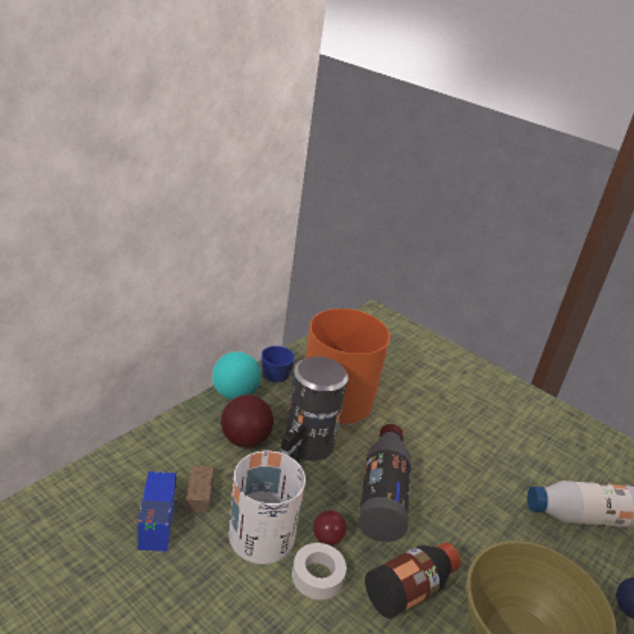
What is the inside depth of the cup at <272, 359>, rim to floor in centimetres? 3.0
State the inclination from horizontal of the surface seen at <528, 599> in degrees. 50
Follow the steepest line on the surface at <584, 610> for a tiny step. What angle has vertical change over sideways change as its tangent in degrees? 63
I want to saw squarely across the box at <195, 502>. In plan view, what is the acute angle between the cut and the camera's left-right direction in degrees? 7
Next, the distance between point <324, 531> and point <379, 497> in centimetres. 7.1
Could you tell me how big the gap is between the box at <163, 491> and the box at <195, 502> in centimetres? 1.3
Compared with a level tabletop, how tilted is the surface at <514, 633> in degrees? 0
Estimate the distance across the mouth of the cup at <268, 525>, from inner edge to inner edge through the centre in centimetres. 7.2
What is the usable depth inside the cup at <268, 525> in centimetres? 8.9
